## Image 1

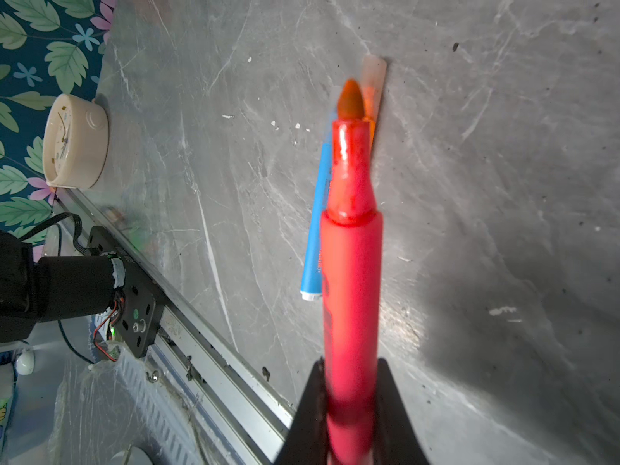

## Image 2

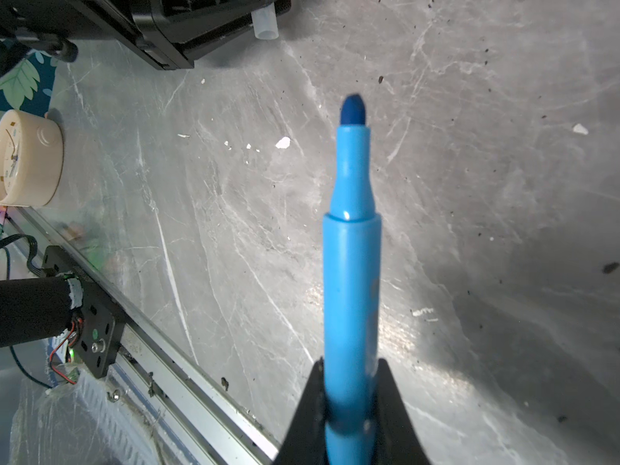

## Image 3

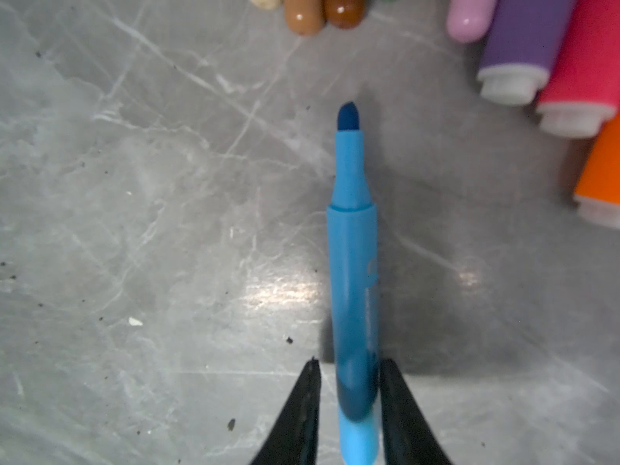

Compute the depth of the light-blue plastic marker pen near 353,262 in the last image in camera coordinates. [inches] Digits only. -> 2.9
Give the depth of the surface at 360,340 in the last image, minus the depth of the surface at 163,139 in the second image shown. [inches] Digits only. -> -8.3
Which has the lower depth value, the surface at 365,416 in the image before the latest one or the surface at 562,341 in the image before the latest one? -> surface at 365,416 in the image before the latest one
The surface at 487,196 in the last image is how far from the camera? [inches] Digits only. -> 2.8
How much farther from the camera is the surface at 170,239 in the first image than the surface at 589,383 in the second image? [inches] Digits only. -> 8.1
